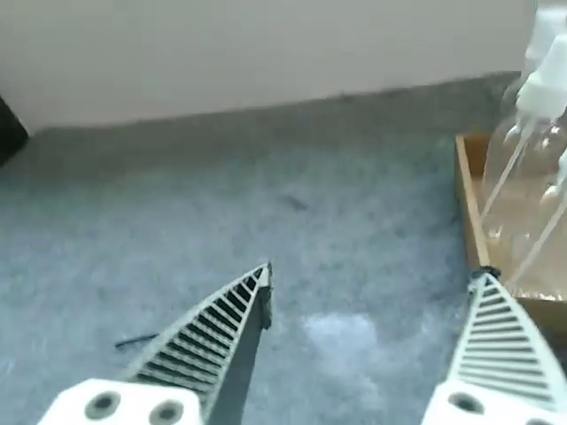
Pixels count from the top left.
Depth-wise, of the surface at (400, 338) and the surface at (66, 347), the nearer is the surface at (400, 338).
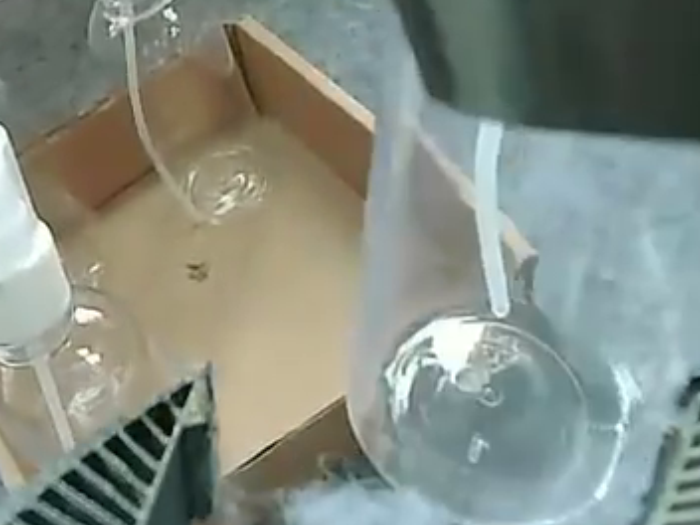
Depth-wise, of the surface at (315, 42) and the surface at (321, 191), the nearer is the surface at (321, 191).
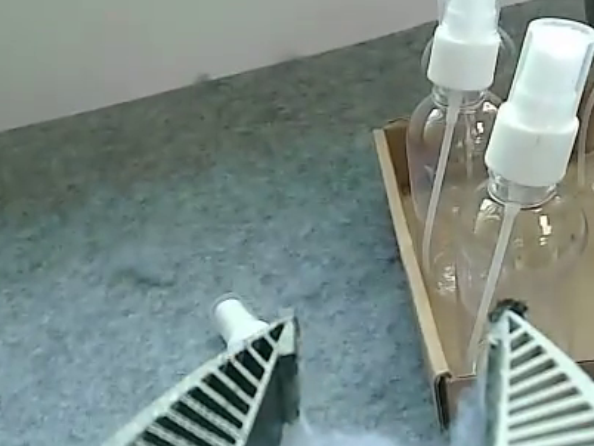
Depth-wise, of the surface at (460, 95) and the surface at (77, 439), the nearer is the surface at (460, 95).
